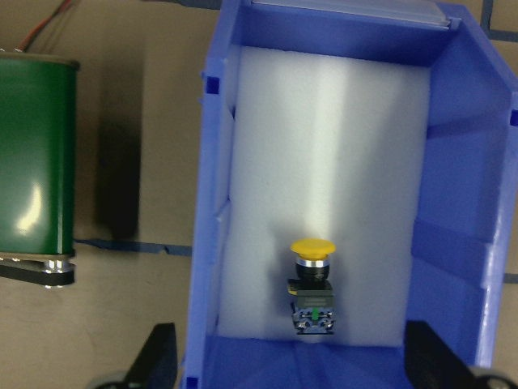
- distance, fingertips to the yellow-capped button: 155 millimeters
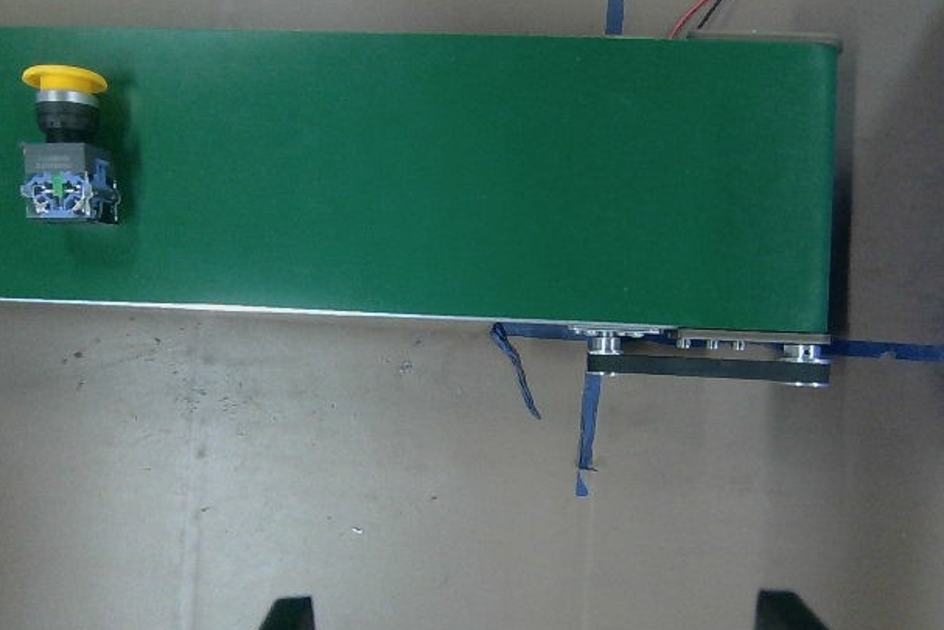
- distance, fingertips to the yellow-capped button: 375 millimeters
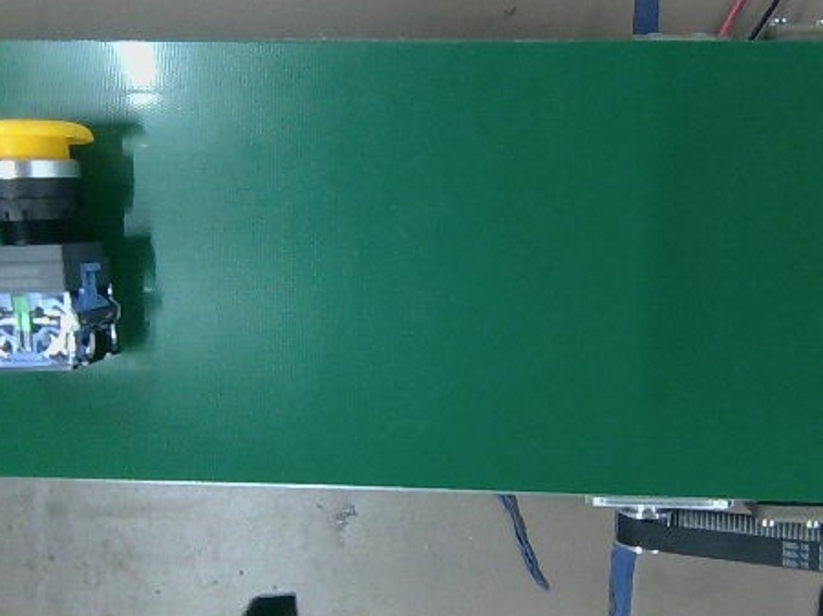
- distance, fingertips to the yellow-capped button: 224 millimeters
